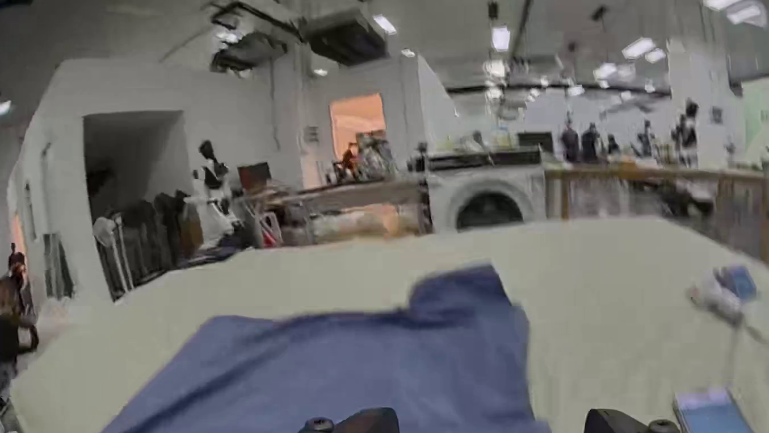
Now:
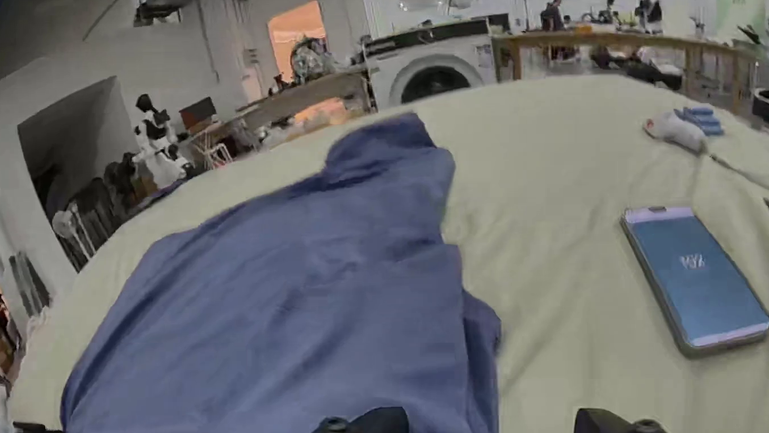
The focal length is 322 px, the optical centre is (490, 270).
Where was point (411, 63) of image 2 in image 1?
[468, 184]
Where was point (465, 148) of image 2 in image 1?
[533, 304]
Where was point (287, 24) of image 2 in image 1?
[349, 110]
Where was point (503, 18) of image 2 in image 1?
[548, 136]
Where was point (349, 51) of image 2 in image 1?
[406, 154]
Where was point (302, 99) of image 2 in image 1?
[360, 197]
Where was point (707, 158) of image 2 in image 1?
[742, 330]
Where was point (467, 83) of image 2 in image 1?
[519, 212]
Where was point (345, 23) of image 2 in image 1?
[402, 121]
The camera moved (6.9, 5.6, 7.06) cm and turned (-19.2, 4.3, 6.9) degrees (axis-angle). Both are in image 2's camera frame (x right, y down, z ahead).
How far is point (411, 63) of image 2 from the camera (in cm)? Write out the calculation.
In image 1: (468, 184)
Lens distortion: too large to triangulate
Estimated depth ≈ 126.0 cm
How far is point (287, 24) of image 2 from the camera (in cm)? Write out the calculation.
In image 1: (349, 110)
Lens distortion: too large to triangulate
Estimated depth ≈ 407.5 cm
